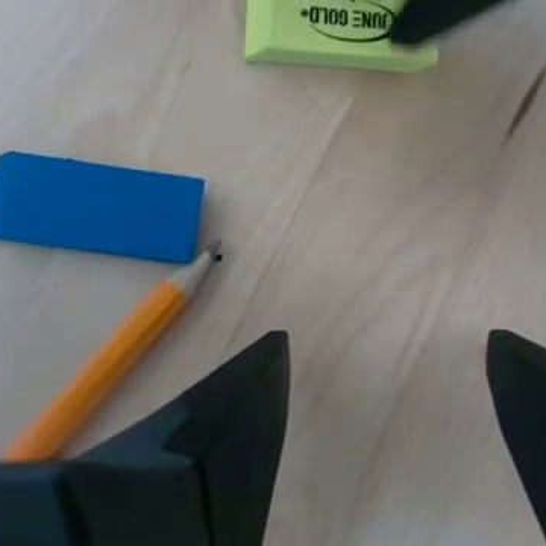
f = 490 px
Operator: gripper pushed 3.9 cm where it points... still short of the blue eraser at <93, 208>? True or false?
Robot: false
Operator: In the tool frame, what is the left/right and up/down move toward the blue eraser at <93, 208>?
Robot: left: 6.9 cm and up: 2.9 cm
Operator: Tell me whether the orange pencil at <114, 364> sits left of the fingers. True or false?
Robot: true
